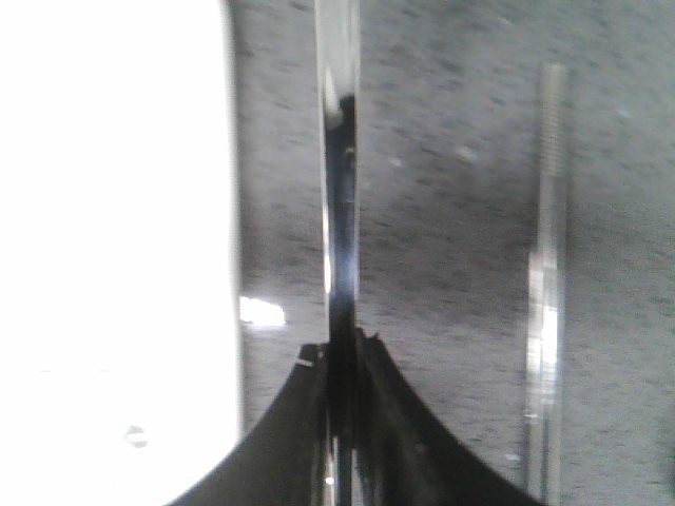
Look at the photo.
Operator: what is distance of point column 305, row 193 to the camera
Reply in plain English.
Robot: The camera sees point column 305, row 193 at a depth of 19.5 cm.
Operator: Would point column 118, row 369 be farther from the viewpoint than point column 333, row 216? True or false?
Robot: true
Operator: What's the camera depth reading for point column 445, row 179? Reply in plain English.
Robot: In this image, the depth of point column 445, row 179 is roughly 19.7 cm.
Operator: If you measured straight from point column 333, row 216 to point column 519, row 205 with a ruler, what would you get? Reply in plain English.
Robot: A straight line from point column 333, row 216 to point column 519, row 205 would be 11.7 cm long.
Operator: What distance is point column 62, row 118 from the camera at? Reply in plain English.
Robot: From the viewpoint of this photo, point column 62, row 118 is 18.5 cm away.
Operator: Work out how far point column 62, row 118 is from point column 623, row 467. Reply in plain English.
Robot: From point column 62, row 118 to point column 623, row 467 it is 25.7 cm.
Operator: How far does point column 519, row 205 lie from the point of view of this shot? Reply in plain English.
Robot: The estimated depth of point column 519, row 205 from the camera is 20.0 cm.
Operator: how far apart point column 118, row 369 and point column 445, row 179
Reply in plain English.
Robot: The direct distance between point column 118, row 369 and point column 445, row 179 works out to 14.3 cm.
